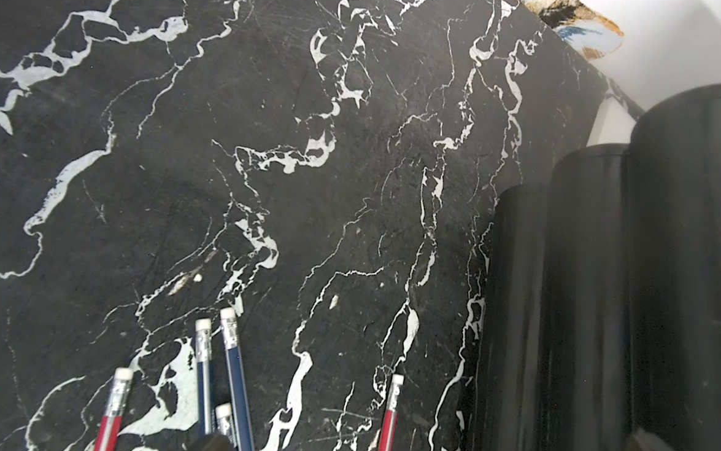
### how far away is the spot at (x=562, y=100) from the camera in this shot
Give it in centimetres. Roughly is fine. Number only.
39

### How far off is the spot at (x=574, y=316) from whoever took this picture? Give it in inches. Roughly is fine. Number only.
8

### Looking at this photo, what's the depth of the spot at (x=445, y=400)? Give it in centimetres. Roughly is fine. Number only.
26

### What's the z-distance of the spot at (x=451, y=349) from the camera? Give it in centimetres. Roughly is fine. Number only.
27

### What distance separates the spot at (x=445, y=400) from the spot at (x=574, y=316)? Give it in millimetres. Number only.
108

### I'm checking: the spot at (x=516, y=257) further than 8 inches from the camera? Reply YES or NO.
YES

